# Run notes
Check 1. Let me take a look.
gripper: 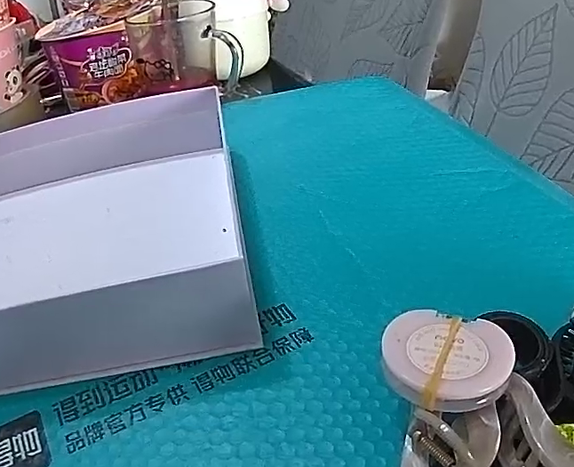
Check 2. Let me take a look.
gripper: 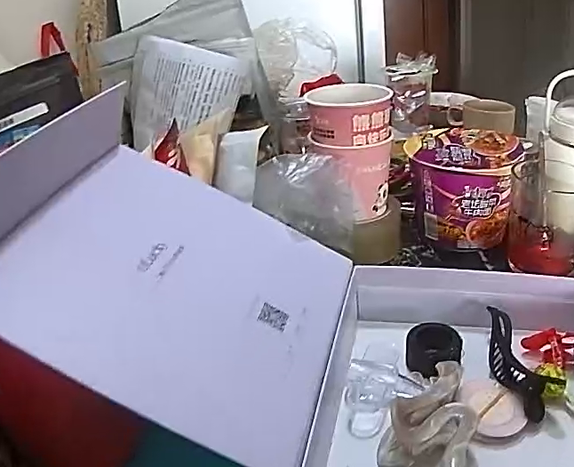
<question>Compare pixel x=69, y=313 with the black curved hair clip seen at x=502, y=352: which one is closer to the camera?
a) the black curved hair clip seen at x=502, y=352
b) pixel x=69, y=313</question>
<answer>b</answer>
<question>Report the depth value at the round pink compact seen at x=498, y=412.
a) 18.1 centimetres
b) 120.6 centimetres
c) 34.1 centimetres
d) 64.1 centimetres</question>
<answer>c</answer>
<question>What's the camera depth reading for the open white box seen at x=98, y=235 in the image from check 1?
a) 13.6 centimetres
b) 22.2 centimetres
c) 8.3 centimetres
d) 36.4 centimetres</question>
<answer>d</answer>
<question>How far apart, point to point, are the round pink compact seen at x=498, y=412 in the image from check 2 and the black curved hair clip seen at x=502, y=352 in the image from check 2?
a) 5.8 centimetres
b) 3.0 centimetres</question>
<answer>a</answer>
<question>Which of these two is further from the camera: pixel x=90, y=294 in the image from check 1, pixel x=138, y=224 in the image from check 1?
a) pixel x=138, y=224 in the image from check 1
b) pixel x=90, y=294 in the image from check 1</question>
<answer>a</answer>
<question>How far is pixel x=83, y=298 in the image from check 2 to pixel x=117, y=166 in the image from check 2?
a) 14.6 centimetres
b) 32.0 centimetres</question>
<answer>a</answer>
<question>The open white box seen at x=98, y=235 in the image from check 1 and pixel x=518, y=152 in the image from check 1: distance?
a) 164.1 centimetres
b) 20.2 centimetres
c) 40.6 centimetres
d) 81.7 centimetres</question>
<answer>c</answer>
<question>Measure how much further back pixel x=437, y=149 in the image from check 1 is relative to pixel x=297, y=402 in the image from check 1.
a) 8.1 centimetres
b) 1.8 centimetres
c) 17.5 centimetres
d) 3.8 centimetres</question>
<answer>c</answer>
